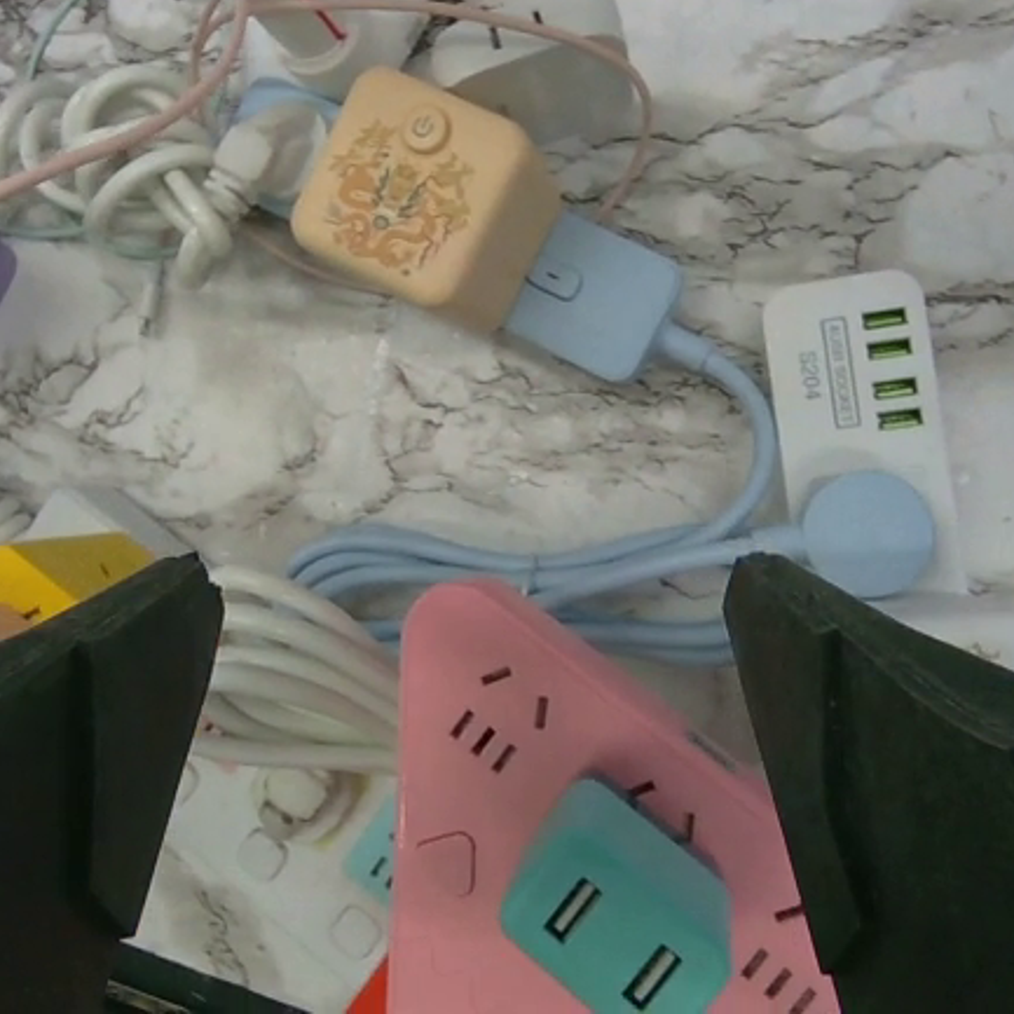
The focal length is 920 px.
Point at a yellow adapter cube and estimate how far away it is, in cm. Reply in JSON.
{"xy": [432, 200], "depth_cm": 25.2}
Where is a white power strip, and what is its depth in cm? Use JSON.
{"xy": [846, 336], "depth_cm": 28.4}
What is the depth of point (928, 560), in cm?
25.7
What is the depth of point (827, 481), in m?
0.28
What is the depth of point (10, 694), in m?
0.09
